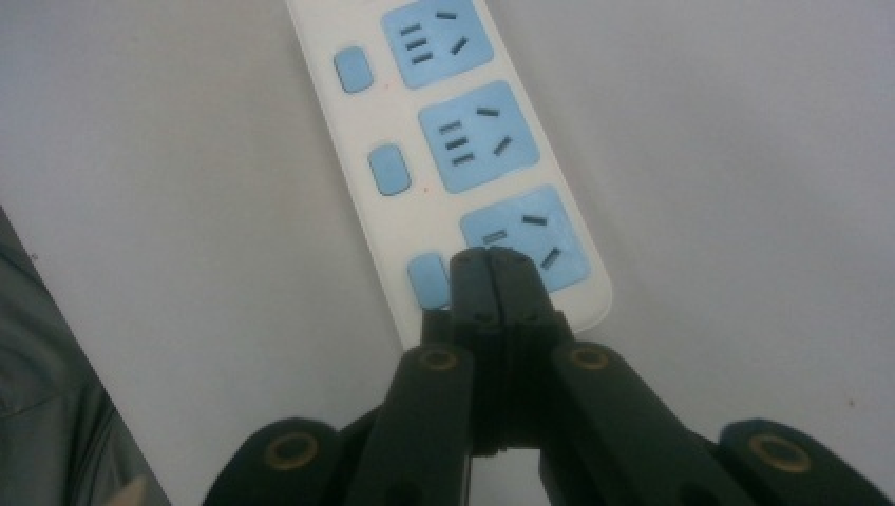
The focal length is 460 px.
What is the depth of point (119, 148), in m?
0.198
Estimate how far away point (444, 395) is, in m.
0.063
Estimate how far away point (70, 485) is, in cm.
21.7
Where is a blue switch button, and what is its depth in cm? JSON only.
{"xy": [353, 66], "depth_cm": 16.8}
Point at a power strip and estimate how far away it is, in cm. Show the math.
Pixel: (459, 186)
Endpoints: (351, 194), (540, 129)
Size in pixels = √((540 - 351)² + (194 - 129)²) = 200 px
Real size ≈ 6.9 cm
Depth = focal length · real size / size in pixels = 460 · 6.9 / 200 = 15.9 cm
